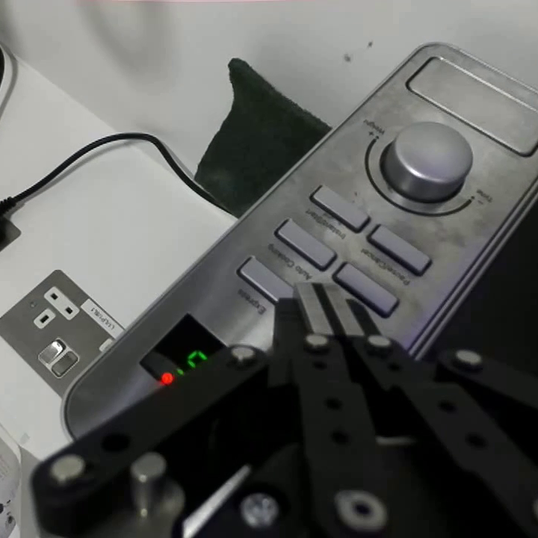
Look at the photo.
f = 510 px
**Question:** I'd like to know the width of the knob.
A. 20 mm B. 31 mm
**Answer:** B

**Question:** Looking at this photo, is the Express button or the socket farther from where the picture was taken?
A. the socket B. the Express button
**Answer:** A

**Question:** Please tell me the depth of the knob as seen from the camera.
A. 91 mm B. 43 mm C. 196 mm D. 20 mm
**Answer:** C

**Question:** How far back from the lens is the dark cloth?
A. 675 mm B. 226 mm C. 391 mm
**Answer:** C

